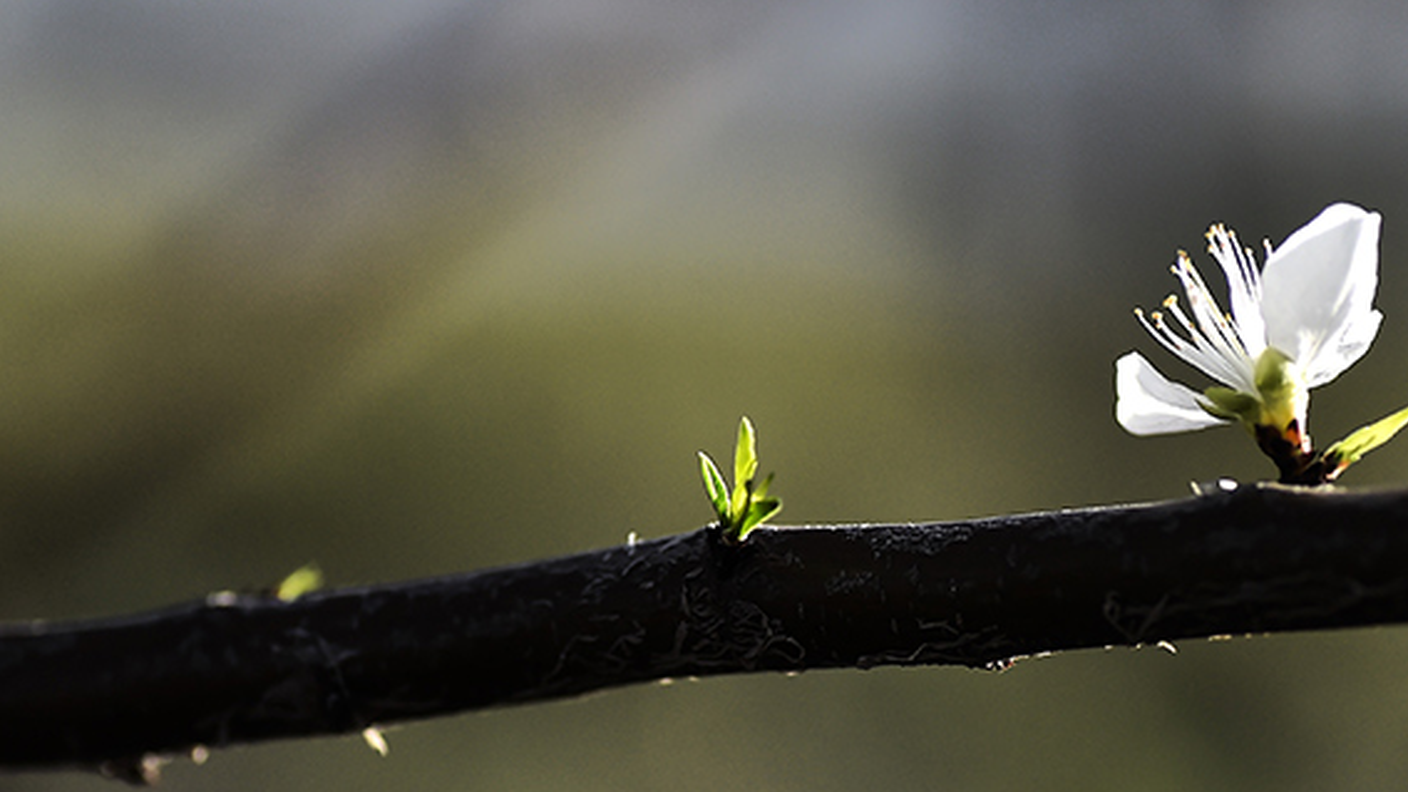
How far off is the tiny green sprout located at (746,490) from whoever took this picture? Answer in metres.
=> I'd estimate 0.096 m.
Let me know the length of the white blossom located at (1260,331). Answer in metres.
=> I'd guess 0.024 m.
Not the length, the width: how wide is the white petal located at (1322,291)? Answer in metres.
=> It's about 0.008 m across.
